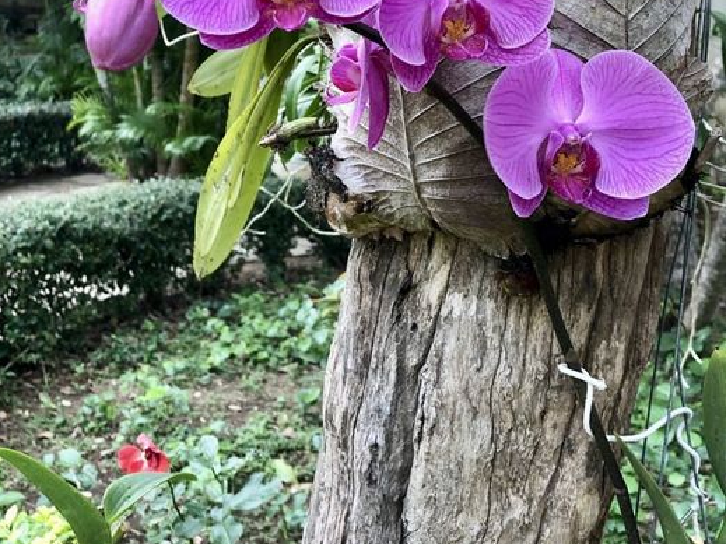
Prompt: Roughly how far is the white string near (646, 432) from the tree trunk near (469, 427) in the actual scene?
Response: 7.9 centimetres.

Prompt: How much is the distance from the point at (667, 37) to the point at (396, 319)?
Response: 18.0 centimetres.

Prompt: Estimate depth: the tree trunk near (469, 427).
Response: 57.3 centimetres.

